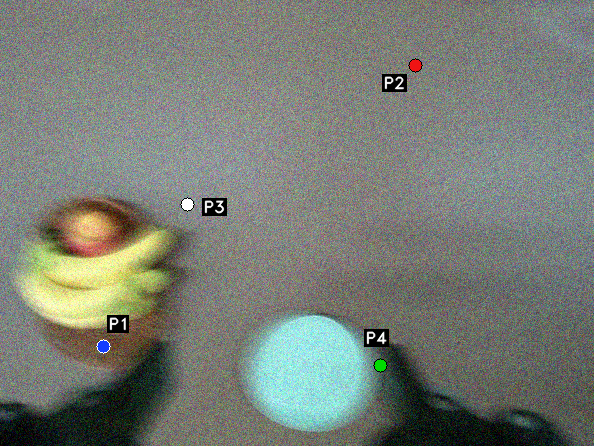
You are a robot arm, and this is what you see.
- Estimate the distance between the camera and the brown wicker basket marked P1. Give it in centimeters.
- 60.1 cm
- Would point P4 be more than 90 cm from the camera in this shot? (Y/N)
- N
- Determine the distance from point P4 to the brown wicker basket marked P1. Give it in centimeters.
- 46.9 cm
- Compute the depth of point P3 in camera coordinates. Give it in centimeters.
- 58.8 cm
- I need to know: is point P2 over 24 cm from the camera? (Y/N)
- Y
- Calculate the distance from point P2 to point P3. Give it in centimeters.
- 42.6 cm
